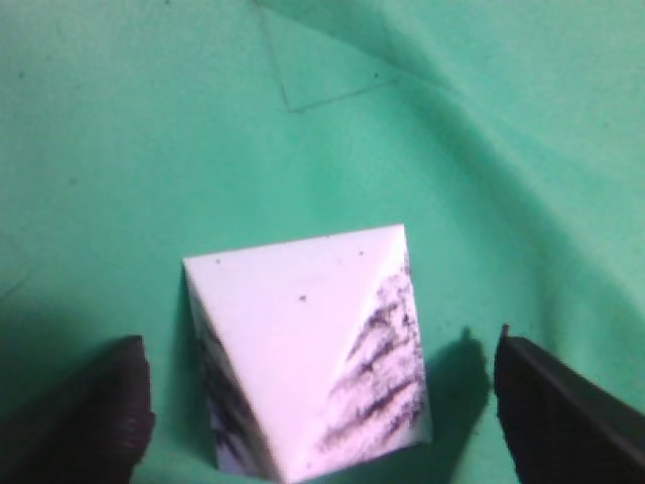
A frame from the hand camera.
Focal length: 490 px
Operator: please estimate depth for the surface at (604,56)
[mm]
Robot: It's about 134 millimetres away.
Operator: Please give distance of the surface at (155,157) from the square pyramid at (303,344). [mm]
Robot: Around 65 millimetres.
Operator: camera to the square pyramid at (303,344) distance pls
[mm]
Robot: The depth is 126 millimetres.
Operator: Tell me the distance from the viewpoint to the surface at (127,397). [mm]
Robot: Estimated at 89 millimetres.
